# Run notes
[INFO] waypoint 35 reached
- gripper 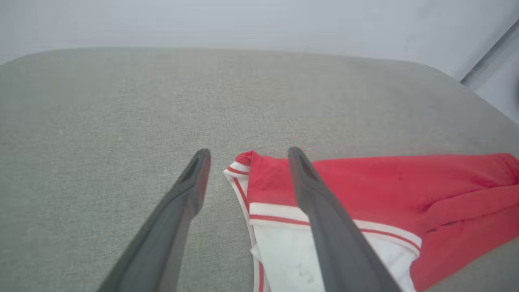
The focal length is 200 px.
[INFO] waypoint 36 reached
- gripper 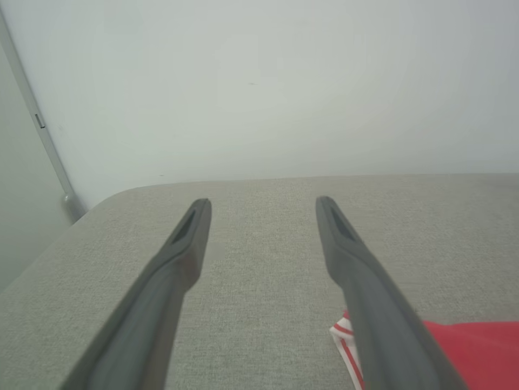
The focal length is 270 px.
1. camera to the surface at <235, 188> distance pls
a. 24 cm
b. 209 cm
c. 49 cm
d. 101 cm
c
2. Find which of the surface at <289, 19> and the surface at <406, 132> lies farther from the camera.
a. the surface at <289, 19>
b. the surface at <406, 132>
b
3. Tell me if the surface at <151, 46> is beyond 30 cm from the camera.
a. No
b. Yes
b
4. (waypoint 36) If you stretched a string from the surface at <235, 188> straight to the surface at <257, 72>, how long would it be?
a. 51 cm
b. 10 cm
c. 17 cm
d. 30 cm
d
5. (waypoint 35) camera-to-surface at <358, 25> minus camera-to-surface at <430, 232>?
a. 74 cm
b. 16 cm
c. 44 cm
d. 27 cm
c
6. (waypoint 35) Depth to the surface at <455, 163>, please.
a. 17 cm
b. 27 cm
b
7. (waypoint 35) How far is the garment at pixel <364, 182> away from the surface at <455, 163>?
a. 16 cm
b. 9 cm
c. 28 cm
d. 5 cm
a
